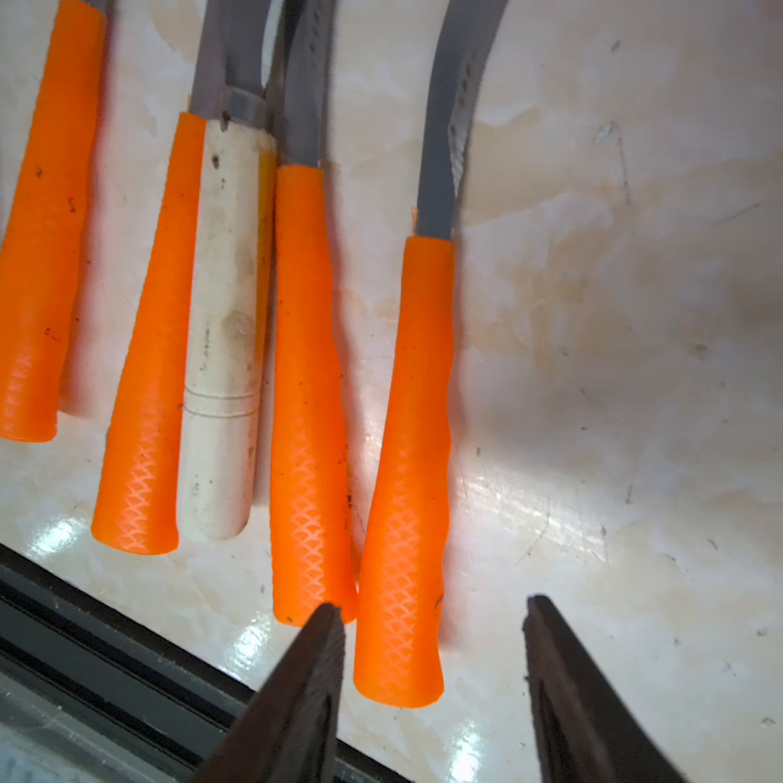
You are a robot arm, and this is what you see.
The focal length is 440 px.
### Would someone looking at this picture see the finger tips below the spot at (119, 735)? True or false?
False.

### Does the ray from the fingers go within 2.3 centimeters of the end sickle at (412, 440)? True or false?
true

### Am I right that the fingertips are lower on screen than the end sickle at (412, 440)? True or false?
True.

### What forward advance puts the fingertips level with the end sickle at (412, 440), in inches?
Approx. 2.2 inches.

